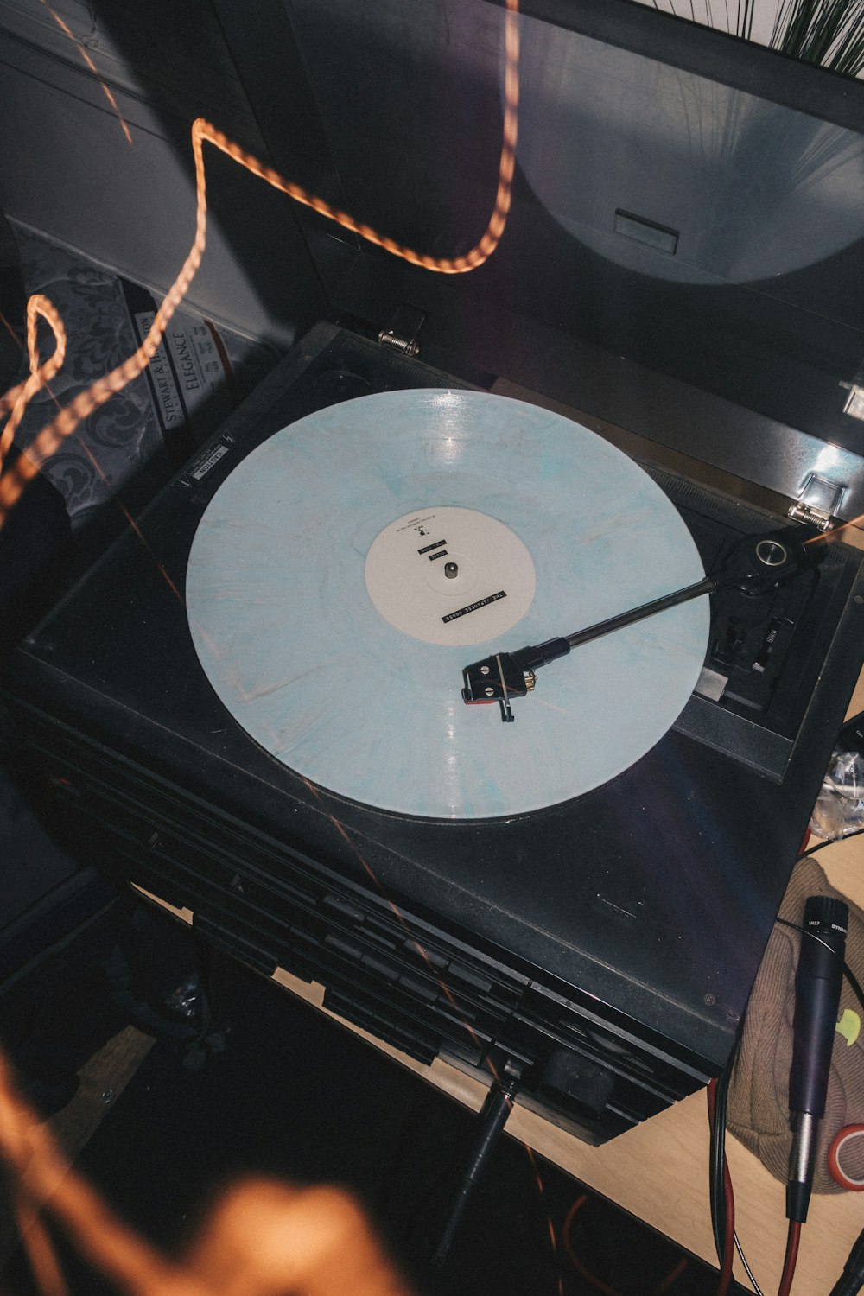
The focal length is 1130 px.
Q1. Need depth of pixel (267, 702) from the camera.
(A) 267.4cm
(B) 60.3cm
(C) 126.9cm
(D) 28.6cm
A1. (B)

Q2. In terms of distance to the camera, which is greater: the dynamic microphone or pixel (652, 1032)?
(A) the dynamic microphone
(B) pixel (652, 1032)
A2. (A)

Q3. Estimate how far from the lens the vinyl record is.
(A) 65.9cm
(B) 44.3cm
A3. (A)

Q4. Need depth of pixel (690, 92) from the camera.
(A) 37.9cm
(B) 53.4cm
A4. (B)

